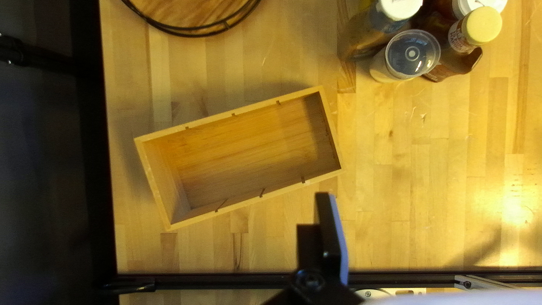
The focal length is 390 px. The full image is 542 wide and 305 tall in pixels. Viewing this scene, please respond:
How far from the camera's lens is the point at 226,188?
0.608 meters

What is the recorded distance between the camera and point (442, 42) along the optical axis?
0.459 metres

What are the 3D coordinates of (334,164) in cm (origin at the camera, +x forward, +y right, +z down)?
(57.7, 9.4, 1.7)

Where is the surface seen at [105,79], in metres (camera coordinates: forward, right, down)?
(0.620, -0.254, -0.111)

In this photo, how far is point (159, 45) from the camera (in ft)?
2.002

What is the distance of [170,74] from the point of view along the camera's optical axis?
24.08 inches

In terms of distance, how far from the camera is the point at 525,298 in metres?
0.075

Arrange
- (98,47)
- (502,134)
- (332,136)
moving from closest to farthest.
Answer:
(332,136), (502,134), (98,47)

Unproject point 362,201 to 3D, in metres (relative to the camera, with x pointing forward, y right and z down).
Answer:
(0.606, 0.144, 0.077)

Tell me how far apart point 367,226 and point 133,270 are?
0.384 metres

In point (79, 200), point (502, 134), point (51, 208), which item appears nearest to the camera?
point (502, 134)

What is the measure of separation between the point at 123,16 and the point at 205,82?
6.10 inches

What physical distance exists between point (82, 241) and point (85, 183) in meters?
0.118

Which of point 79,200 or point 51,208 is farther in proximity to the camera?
point 79,200

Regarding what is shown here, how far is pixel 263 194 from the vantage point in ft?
1.776

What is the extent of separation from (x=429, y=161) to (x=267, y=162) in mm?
247

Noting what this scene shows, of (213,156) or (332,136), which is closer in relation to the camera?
(332,136)

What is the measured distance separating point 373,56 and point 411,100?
0.330 feet

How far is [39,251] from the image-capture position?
66.5 centimetres

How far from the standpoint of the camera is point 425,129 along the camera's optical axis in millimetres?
595

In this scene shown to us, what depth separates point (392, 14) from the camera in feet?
1.265

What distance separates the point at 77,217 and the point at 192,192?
0.309 metres

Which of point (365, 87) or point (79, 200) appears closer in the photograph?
point (365, 87)
